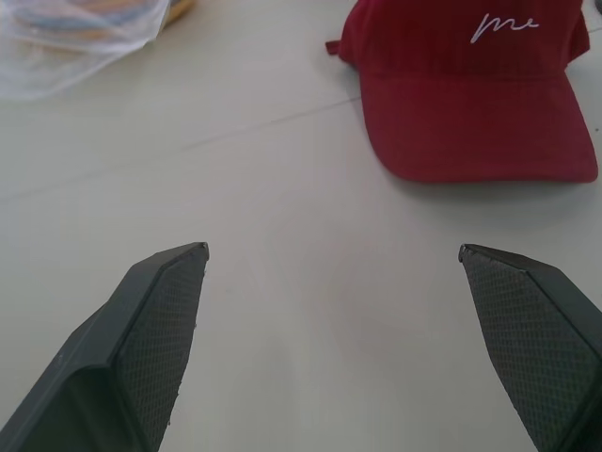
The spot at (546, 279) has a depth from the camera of 72 millimeters.
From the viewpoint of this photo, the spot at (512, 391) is 77 millimeters away.
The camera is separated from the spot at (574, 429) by 61 millimeters.
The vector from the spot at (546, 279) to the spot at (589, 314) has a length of 10 millimeters.
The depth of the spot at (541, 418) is 68 millimeters.
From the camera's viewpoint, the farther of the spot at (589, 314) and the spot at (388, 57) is the spot at (388, 57).
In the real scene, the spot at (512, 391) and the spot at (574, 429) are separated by 16 millimeters, point to point.
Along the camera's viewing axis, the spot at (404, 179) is 234 millimeters out.
